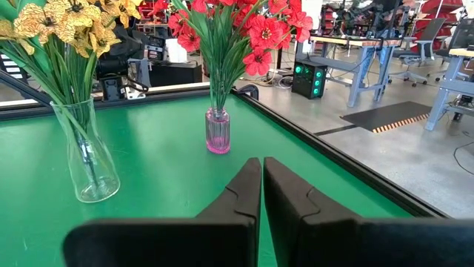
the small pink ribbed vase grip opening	4.4cm
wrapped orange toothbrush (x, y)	can't see any wrapped orange toothbrush
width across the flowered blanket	not in this picture
